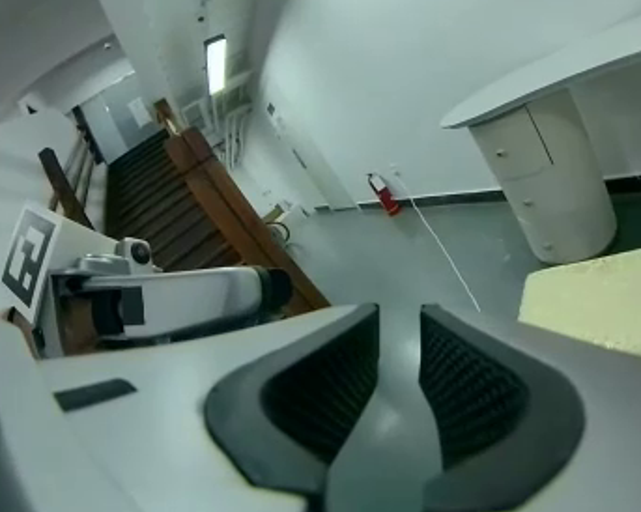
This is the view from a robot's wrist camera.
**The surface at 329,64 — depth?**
About 189.0 cm.

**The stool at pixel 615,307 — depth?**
About 34.7 cm.

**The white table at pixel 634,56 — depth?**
About 24.8 cm.

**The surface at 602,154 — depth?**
About 77.6 cm.

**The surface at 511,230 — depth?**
About 130.7 cm.

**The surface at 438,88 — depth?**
About 129.9 cm.

